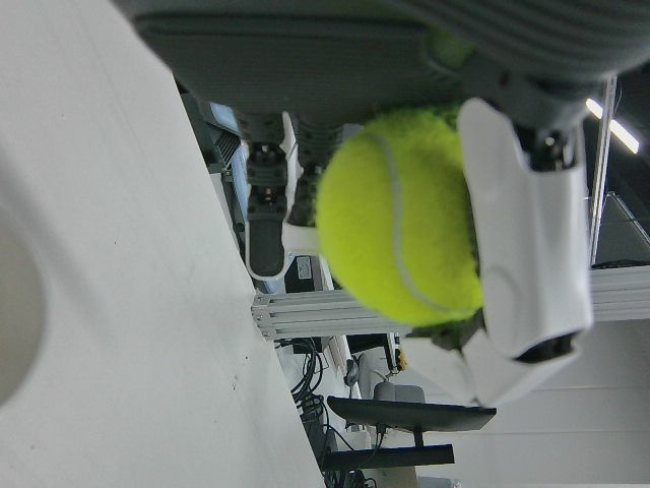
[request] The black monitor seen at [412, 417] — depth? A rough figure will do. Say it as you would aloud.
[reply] thirty-seven inches
